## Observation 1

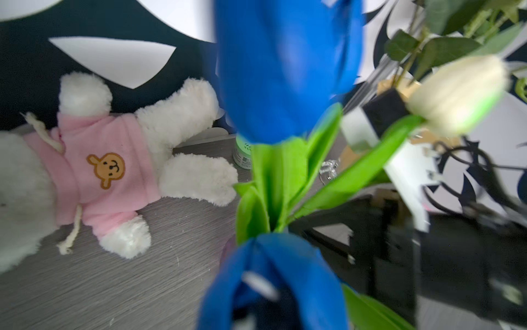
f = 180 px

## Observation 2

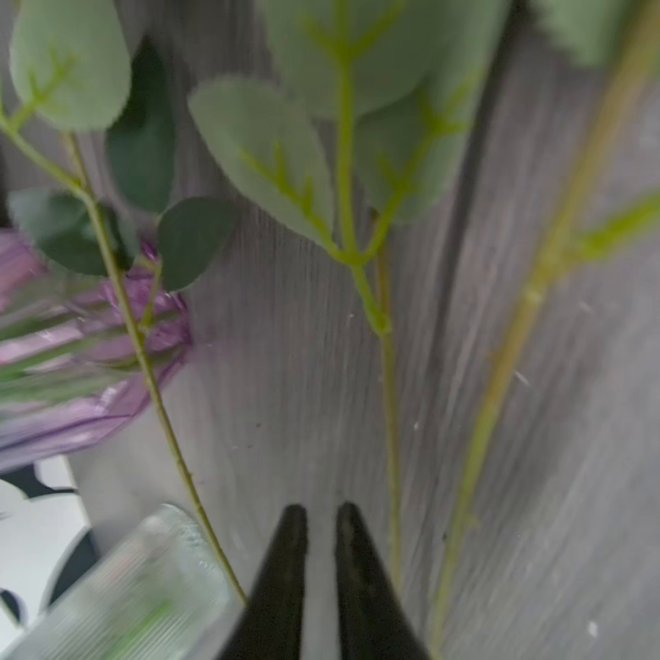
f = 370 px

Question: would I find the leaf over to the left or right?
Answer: left

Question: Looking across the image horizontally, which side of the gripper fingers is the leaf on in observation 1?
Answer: right

